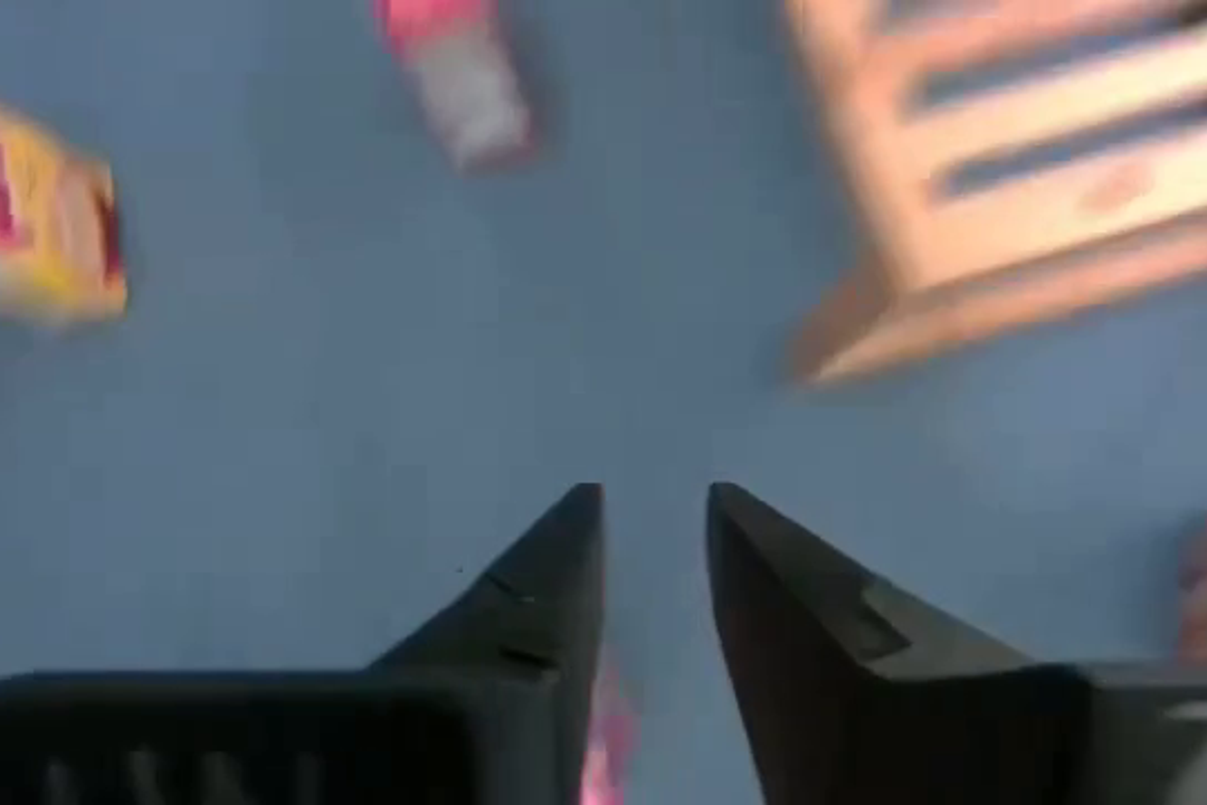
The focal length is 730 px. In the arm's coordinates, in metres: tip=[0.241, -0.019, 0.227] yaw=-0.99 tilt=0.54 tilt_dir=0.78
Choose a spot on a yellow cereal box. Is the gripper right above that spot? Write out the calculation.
Yellow cereal box: pixel (3, 200)
Spot straight below the gripper: (680, 524)
Offset right in the image ≈ -0.282 m
Offset up in the image ≈ 0.133 m
Image right, in the arm's axes = (cos(yaw), sin(yaw)) = (cos(-0.99), sin(-0.99)) = (0.549, -0.836)
Image up, in the arm's axes = (-sin(yaw), cos(yaw)) = (0.836, 0.549)
Move = offset right * image right + offset up * image up = -0.282 * (0.549, -0.836) + 0.133 * (0.836, 0.549) = (-0.044, 0.309) m
New position = tip + move = (0.241, -0.019) + (-0.044, 0.309) = (0.197, 0.290) m
Distance to move = sqrt((-0.044)^2 + 0.309^2) = 0.312 m
Lined up (within 0.02 m)? 0.312 >= 0.02, so no
